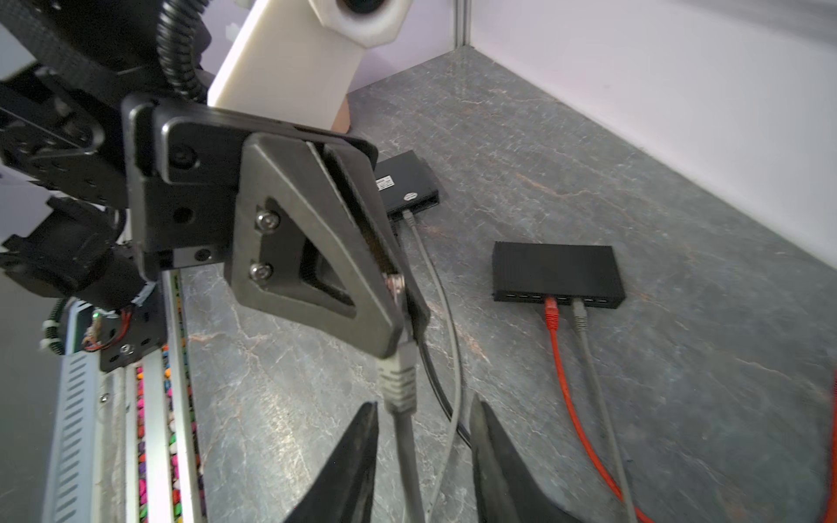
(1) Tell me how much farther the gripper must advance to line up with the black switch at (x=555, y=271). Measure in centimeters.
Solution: Around 23 centimeters
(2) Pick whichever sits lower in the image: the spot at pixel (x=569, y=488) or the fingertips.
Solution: The spot at pixel (x=569, y=488)
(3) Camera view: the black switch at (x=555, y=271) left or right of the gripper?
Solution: Right
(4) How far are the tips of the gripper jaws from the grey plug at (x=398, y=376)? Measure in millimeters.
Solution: Around 15 millimeters
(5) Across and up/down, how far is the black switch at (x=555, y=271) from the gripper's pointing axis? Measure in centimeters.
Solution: 16 centimeters right / 9 centimeters down
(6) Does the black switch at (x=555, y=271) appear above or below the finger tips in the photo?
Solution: Above
